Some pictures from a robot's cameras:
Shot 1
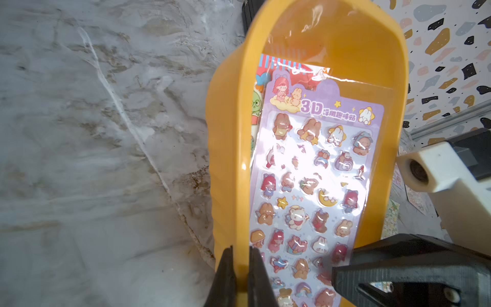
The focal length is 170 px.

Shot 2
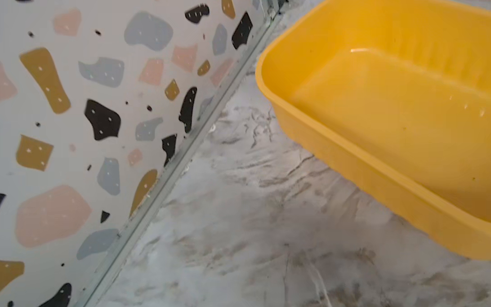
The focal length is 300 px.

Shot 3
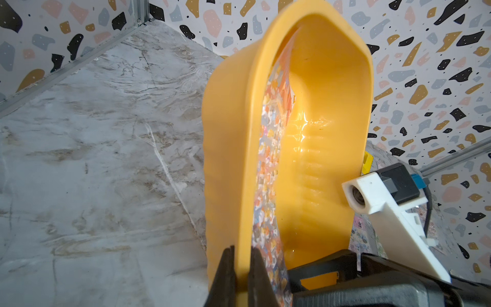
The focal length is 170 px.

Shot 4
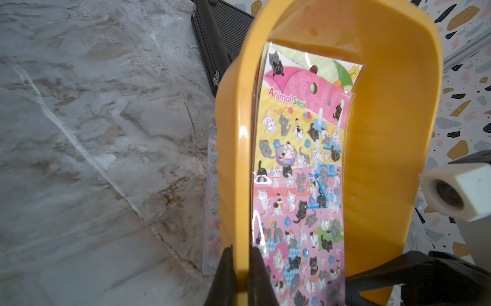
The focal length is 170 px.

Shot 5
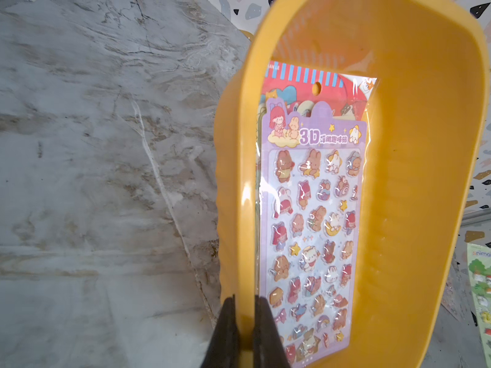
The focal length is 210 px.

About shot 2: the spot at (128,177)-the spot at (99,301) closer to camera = spot at (99,301)
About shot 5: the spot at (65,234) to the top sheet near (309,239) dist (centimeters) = 20.7
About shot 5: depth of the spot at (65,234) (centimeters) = 18.1
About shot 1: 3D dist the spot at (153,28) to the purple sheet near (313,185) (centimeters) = 27.9
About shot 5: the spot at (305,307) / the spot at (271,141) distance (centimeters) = 11.4
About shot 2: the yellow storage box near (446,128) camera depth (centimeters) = 25.4
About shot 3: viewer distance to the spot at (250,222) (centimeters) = 7.0
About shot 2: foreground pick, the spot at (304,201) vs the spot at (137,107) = spot at (304,201)
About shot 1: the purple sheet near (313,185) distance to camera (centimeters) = 13.6
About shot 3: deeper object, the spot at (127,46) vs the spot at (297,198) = spot at (127,46)
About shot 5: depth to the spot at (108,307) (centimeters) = 17.6
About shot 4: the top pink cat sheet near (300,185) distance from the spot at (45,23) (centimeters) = 34.8
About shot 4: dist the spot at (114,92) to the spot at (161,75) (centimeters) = 7.6
